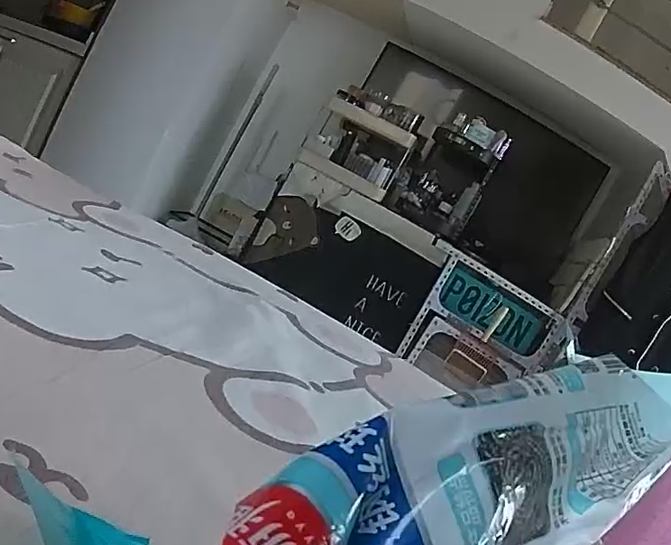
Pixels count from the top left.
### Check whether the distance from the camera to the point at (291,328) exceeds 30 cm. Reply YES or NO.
YES

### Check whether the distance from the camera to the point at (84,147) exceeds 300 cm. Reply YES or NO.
NO

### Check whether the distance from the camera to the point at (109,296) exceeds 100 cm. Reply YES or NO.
NO

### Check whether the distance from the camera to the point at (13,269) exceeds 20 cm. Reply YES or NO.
YES

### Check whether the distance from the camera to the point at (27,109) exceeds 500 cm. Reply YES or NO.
NO

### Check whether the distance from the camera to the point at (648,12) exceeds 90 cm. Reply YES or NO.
YES

